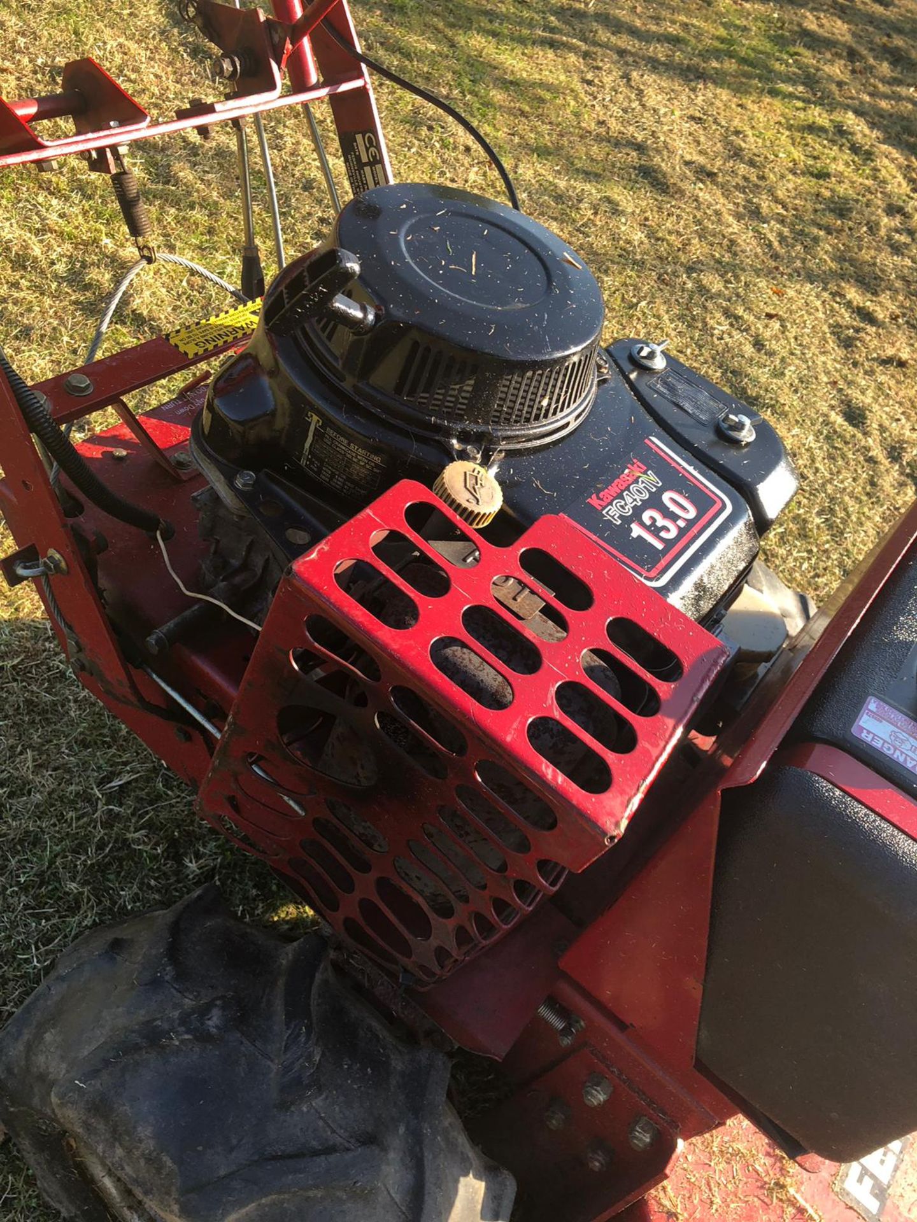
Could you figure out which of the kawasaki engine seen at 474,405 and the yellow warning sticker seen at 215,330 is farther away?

The yellow warning sticker.

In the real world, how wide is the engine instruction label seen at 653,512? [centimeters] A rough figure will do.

9 cm.

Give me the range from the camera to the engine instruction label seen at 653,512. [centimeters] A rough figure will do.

100 cm.

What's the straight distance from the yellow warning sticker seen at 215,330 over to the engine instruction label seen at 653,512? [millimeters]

411 mm.

